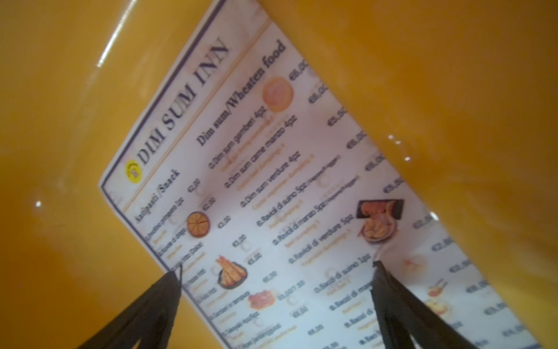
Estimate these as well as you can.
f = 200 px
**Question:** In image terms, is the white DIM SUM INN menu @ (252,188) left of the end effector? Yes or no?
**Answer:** Yes

